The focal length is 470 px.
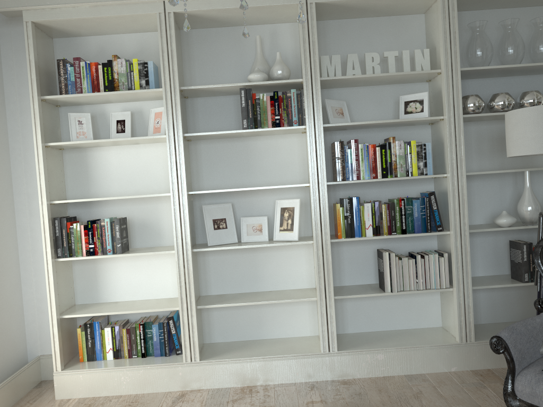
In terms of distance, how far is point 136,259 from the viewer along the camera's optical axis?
12.0ft

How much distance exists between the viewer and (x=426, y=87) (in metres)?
3.63

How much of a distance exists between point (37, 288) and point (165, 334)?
1.11m

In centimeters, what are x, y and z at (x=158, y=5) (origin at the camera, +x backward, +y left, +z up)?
(-321, 77, 135)

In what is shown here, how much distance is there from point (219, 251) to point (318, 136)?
1.18 m

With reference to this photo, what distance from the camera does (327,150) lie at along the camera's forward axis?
3637 mm

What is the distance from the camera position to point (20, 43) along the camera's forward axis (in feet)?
11.8

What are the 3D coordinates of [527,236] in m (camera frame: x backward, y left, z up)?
(-3.67, -2.00, -0.25)

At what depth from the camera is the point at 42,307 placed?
3664 millimetres

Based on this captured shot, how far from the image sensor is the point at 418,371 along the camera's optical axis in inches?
130

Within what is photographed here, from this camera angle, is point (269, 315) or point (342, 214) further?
point (269, 315)

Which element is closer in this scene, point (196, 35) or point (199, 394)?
point (199, 394)

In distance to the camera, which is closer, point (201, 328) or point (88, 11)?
point (88, 11)

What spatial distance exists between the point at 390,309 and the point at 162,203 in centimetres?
196

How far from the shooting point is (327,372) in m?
3.31

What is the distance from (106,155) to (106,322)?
1.28 m

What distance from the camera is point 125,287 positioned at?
3.66 meters

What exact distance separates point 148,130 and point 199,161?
440 millimetres

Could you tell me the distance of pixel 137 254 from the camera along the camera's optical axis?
3323 mm

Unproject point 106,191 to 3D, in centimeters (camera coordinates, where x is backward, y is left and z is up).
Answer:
(-364, 128, 9)

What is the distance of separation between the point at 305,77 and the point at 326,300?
156 cm
